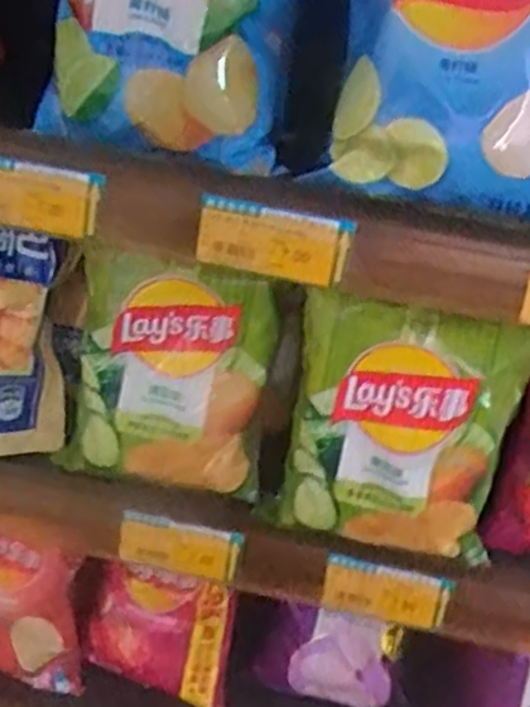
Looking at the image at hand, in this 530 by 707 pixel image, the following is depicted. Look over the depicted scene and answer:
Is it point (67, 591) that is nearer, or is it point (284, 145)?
point (284, 145)

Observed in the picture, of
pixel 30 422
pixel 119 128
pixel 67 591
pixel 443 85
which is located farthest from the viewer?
pixel 67 591

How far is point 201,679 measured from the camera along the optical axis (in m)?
0.737

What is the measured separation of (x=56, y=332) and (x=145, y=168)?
187 mm

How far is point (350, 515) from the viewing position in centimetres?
54.5

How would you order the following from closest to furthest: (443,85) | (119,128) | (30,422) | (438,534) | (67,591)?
(443,85) < (119,128) < (438,534) < (30,422) < (67,591)

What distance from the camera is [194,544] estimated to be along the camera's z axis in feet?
1.925

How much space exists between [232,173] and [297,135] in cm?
10.2

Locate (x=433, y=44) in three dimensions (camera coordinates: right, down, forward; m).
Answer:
(0.086, -0.158, 0.404)

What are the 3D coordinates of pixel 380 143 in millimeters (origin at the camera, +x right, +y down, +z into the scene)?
(62, -113, 427)

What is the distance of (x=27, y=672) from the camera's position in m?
0.738

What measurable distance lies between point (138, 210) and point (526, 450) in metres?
0.315

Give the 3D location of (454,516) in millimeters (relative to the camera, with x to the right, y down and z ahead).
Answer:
(124, 106, 533)

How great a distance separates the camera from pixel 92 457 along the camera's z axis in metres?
0.581

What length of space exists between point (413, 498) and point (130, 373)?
0.207 metres

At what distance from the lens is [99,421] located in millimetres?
569

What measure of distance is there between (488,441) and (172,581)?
34.9cm

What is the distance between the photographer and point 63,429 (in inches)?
24.61

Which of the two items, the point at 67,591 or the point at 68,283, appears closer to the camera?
the point at 68,283

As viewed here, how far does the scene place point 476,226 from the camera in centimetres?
45.0

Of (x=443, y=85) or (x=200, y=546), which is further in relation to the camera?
(x=200, y=546)

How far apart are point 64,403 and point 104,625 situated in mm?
246

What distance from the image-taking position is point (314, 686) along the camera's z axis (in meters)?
0.754
